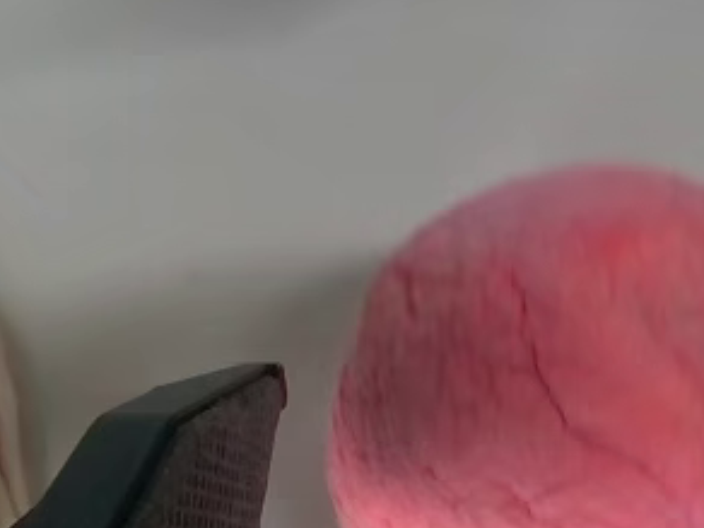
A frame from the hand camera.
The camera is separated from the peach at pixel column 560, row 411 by 8.8 centimetres.
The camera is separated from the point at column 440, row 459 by 9.4 centimetres.
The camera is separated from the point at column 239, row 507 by 9.7 centimetres.
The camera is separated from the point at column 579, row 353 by 8.9 centimetres.
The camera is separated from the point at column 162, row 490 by 7.4 centimetres.
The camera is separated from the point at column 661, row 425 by 8.6 centimetres.
